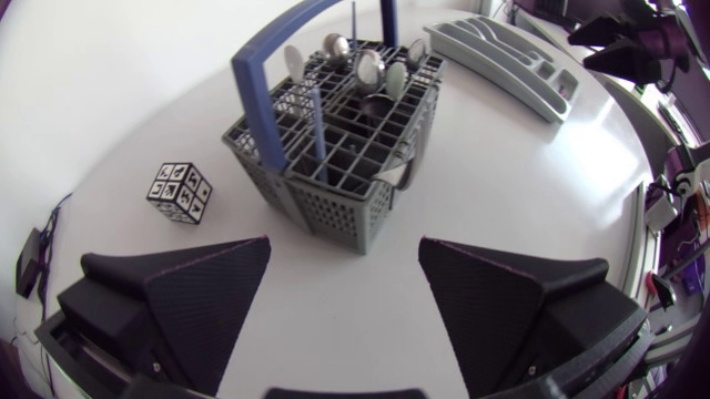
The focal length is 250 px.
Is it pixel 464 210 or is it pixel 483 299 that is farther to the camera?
pixel 464 210

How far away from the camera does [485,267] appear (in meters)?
0.06

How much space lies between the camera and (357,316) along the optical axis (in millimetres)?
221

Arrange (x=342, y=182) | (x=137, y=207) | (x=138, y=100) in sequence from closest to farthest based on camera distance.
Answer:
(x=342, y=182), (x=137, y=207), (x=138, y=100)

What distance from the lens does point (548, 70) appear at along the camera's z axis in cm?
42.1

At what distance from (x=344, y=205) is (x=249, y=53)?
0.372ft

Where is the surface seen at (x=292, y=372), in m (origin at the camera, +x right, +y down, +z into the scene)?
(-0.051, 0.188, 0.190)

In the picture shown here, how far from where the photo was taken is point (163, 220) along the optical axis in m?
0.30

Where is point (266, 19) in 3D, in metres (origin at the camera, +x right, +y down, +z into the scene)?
(-0.201, -0.419, 0.533)

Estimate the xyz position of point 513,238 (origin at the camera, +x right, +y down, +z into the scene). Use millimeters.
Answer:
(200, 69, 245)

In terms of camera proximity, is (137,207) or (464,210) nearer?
(464,210)

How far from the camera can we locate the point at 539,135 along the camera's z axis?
334mm

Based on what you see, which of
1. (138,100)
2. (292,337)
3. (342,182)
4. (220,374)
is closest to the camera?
(220,374)

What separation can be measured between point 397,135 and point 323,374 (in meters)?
0.23

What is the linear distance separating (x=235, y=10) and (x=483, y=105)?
0.58 metres

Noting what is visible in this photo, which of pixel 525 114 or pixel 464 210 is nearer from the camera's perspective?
pixel 464 210

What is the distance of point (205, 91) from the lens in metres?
0.49

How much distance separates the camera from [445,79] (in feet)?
1.42

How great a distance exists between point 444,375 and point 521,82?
1.539 ft

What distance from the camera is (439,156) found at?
0.32 metres

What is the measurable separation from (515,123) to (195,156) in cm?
54.5

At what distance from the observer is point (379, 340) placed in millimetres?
205

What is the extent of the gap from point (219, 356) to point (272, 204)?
0.761 ft
